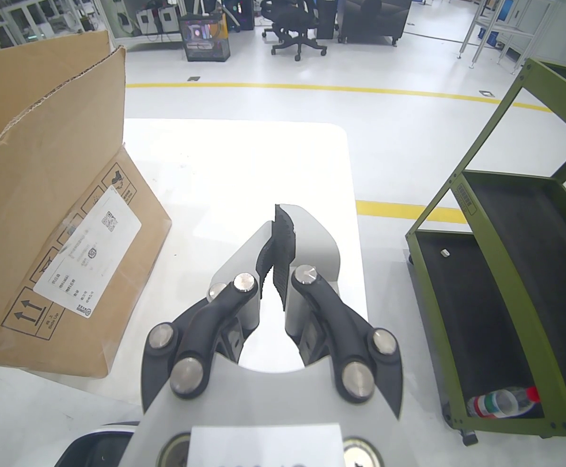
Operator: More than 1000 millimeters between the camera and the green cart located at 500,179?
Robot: no
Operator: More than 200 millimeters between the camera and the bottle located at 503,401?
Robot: yes
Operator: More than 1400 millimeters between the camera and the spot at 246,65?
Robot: yes
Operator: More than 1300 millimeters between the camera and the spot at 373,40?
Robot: yes
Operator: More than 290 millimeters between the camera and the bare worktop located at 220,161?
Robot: yes
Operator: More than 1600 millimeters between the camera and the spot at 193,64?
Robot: yes
